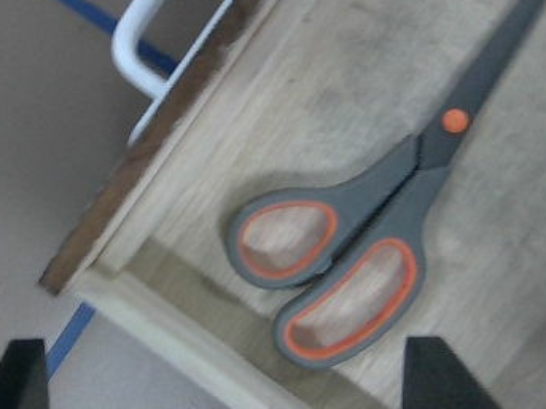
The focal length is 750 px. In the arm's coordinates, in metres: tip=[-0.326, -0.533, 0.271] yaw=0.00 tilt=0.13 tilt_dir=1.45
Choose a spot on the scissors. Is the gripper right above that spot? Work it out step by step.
Scissors: at (346, 239)
Where the gripper would land: (204, 238)
Offset right in the picture: about 0.058 m
Offset up in the picture: about 0.000 m
Picture right, in the arm's axes = (cos(yaw), sin(yaw)) = (cos(0.00), sin(0.00)) = (1.000, 0.000)
Picture up, in the arm's axes = (-sin(yaw), cos(yaw)) = (0.000, 1.000)
Move = offset right * picture right + offset up * picture up = 0.058 * (1.000, 0.000) + 0.000 * (0.000, 1.000) = (0.058, 0.000) m
Goal = tip + move = (-0.326, -0.533) + (0.058, 0.000) = (-0.268, -0.533) m
Distance to move = sqrt(0.058^2 + 0.000^2) = 0.058 m
Lined up (within 0.02 m)? 0.058 >= 0.02, so no
